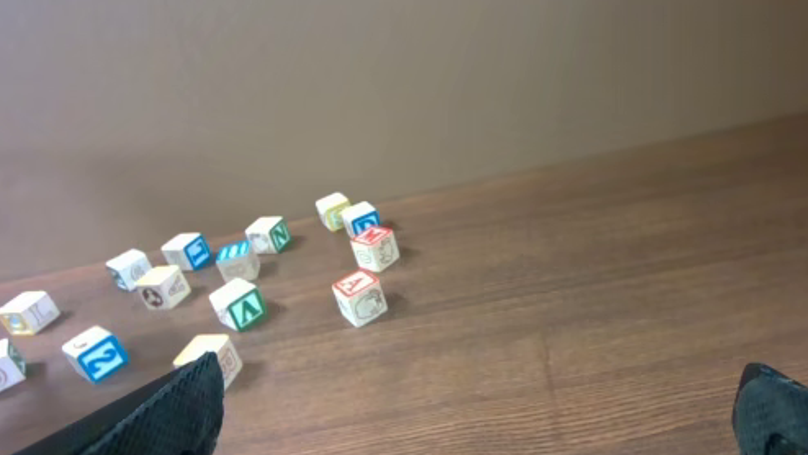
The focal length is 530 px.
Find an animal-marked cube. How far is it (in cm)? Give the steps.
Position in the image: (94, 351)
Edge pixels: (82, 334), (110, 376)
Size in the image = √((110 − 82)² + (376 − 334)²) = 50 px
Actual size ≈ 4.1 cm
Depth = focal length × actual size / size in the image = 530 × 4.1 / 50 = 43.5 cm
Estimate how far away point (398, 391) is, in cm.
35.7
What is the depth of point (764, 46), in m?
0.606
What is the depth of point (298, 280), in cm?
50.9
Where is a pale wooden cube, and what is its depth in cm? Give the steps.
Position in the image: (162, 285)
Edge pixels: (151, 272), (175, 304)
Size in the image = √((175 − 151)² + (304 − 272)²) = 40 px
Actual size ≈ 3.9 cm
Depth = focal length × actual size / size in the image = 530 × 3.9 / 40 = 51.7 cm
